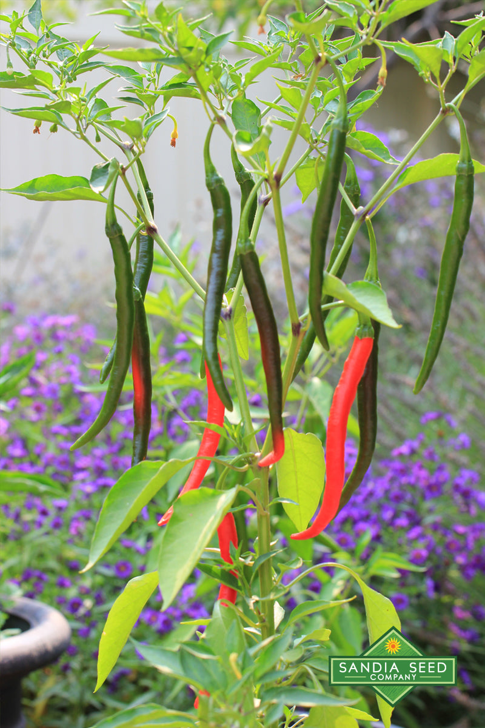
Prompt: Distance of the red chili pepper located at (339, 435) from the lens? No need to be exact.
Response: 569mm

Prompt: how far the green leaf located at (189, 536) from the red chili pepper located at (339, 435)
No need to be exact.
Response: 109mm

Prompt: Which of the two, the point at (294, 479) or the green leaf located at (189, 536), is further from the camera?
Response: the point at (294, 479)

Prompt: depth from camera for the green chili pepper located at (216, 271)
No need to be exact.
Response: 559mm

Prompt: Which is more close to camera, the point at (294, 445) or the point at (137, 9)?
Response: the point at (137, 9)

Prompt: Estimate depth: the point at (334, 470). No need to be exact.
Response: 574mm

